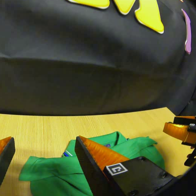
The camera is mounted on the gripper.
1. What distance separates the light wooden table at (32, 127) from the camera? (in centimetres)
That's 25.2 cm.
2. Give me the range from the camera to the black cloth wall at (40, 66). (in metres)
It's about 0.226 m away.
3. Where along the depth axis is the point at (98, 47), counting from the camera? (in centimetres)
26.0 cm, roughly.
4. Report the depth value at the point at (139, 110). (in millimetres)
497 mm.
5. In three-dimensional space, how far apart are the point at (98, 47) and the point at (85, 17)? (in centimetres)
8.2 cm
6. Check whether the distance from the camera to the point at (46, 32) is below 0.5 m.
yep
